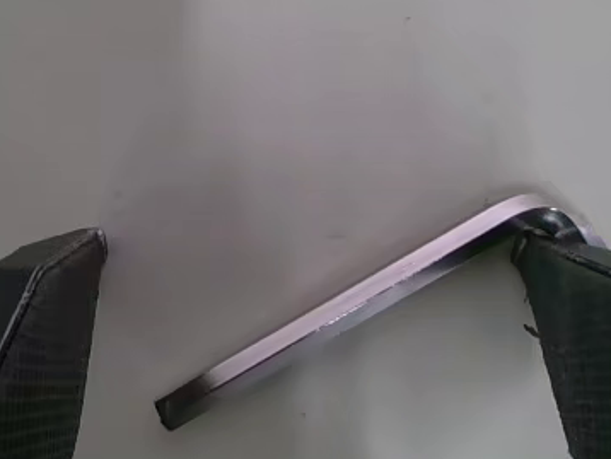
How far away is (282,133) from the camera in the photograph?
10.2cm

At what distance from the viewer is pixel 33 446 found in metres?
0.068

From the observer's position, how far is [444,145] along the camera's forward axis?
0.104 metres

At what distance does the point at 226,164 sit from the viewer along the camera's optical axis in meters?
0.101

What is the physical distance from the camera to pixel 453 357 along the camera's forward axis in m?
0.106

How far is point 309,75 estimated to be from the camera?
0.334 ft

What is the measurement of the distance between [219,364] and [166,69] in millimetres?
45

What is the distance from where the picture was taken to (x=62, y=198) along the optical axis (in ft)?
0.326

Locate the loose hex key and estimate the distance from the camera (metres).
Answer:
(355, 313), 0.102 metres

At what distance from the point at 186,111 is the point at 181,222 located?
17 millimetres

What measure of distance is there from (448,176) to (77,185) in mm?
56

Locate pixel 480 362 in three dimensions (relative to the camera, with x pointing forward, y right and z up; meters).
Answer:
(0.106, 0.026, -0.020)

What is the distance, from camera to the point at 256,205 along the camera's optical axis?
102 millimetres

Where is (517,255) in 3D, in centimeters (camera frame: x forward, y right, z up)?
(10.4, 3.0, -0.4)

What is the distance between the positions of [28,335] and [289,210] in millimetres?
46
